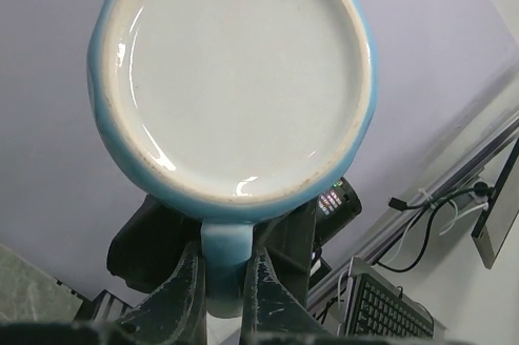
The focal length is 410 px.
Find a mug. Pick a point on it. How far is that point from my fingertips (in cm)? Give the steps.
Where the fingertips would meet: pixel (233, 253), depth ~ 14.9 cm
Mug: pixel (232, 57), depth ~ 11.0 cm
Ahead = object depth - fingertip depth = 11.0 - 14.9 = -3.9 cm
Right of the fingertips ~ 0.1 cm
Down from the fingertips ~ -5.7 cm
Distance = sqrt(ahead**2 + right**2 + down**2) = sqrt((-3.9)**2 + 0.1**2 + (-5.7)**2) = 6.9 cm
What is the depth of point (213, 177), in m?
0.109
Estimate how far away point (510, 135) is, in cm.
69.7
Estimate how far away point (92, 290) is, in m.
0.767
